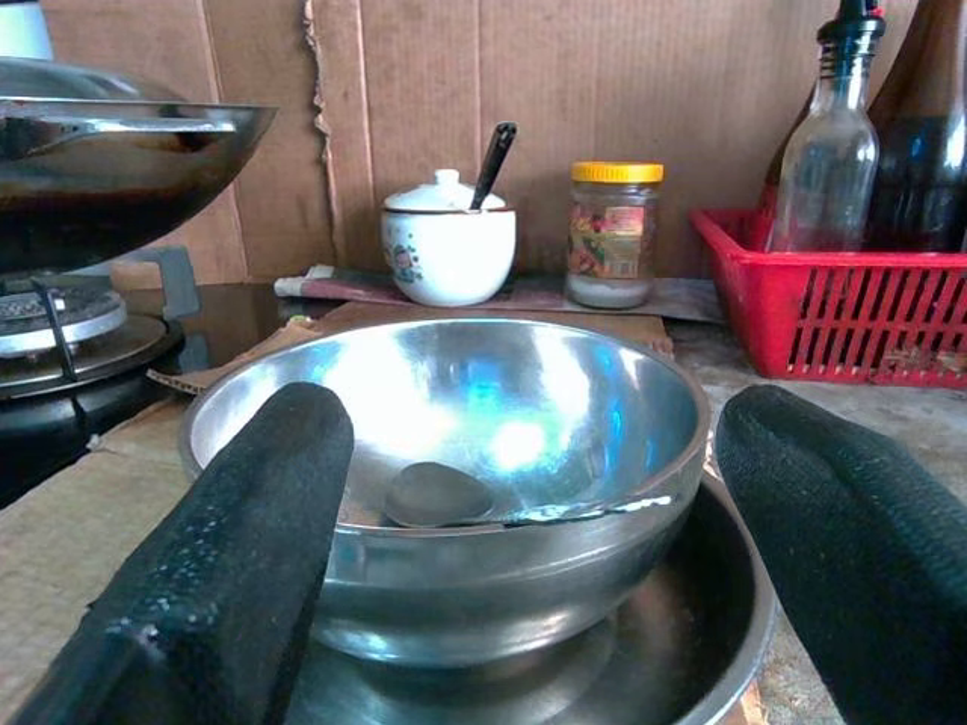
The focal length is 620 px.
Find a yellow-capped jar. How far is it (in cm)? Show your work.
Position in the image: (612, 192)
Endpoints: (610, 308), (617, 161)
Span in the image = sqrt((617 - 610)**2 + (308 - 161)**2) = 147 px
Real span ~ 11.5 cm
Depth = focal length * real span / span in the image = 620 * 11.5 / 147 = 48.5 cm
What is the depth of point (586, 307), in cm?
52.0
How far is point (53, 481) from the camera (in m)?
0.261
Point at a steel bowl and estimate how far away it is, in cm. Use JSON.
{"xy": [559, 414], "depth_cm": 22.1}
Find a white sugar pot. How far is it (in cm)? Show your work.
Position in the image: (447, 252)
Endpoints: (447, 169), (447, 305)
Span in the image = 305 - 169 = 136 px
Real span ~ 11.8 cm
Depth = focal length * real span / span in the image = 620 * 11.8 / 136 = 53.8 cm
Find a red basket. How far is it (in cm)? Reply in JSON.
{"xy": [834, 317], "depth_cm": 35.5}
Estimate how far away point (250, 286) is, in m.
0.658
